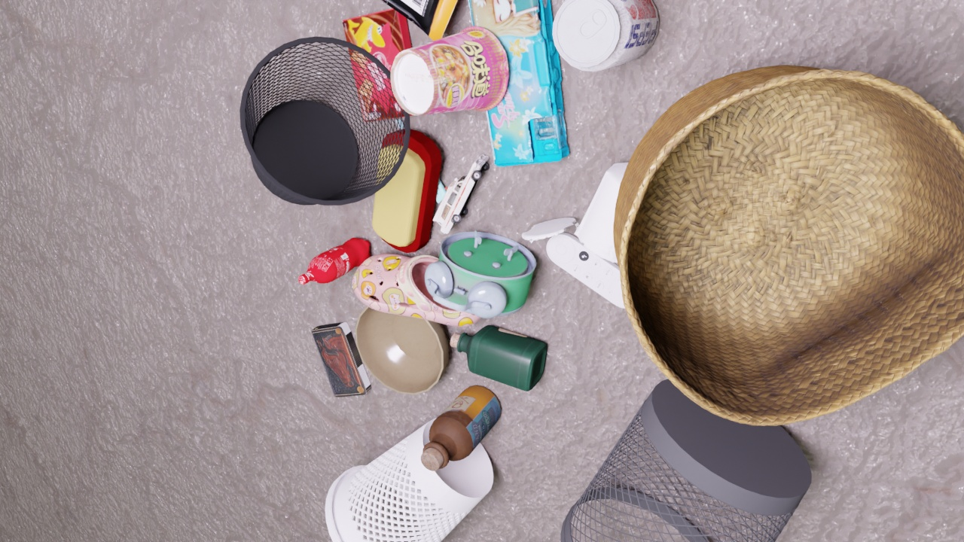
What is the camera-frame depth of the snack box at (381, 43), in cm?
90.2
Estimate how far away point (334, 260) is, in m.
0.954
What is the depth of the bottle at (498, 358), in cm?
95.2
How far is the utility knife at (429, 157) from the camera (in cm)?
92.9
